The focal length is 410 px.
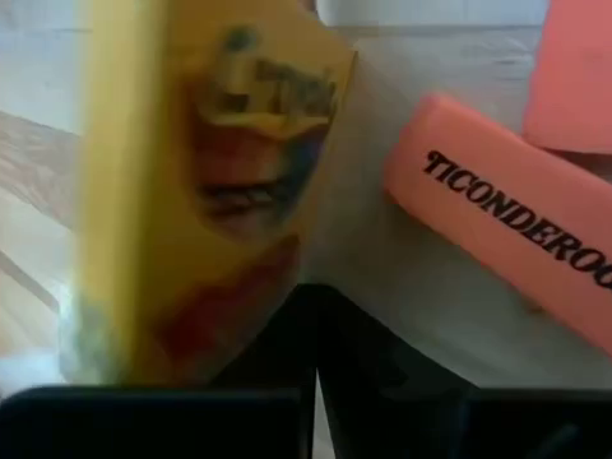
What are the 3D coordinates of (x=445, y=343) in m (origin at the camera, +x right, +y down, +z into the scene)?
(0.030, 0.024, 0.090)

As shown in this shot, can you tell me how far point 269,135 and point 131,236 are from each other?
0.097 feet

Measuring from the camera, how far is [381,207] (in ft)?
0.31

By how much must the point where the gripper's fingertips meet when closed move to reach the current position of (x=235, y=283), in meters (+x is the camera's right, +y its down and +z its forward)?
(-0.016, -0.008, -0.029)

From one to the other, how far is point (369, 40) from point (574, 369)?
0.253ft

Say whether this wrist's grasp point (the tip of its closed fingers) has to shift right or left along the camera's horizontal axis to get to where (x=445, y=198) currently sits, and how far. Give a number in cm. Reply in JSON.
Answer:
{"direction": "right", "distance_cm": 2.2}

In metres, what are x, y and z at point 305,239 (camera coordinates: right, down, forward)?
(0.000, 0.002, 0.101)

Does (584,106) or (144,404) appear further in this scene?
(584,106)

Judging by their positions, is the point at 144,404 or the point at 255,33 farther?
the point at 255,33

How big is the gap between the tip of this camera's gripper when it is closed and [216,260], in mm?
43

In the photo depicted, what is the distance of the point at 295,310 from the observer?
87 millimetres

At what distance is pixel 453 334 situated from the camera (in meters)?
0.09

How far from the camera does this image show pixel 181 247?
6.7cm

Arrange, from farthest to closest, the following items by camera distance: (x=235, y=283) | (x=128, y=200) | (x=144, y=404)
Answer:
1. (x=235, y=283)
2. (x=128, y=200)
3. (x=144, y=404)

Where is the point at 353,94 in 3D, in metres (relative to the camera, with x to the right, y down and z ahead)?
(0.011, -0.030, 0.094)

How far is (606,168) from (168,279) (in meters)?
0.07

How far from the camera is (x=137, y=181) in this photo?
0.06m

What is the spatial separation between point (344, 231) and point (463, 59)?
0.04m

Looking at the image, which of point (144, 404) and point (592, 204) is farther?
point (592, 204)

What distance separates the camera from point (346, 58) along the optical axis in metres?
0.09

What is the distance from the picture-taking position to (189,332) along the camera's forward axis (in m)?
0.07

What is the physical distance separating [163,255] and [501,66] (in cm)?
6.9

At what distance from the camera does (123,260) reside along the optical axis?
0.06m

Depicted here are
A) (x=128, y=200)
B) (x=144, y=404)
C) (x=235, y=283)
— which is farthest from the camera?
(x=235, y=283)

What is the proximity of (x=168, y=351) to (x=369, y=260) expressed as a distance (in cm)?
4.9

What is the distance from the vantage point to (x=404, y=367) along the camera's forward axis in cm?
6.4
